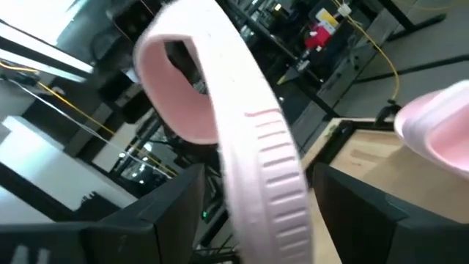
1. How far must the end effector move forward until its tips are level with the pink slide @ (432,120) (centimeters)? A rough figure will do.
Roughly 13 centimeters
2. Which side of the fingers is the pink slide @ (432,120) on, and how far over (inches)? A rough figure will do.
7 inches right
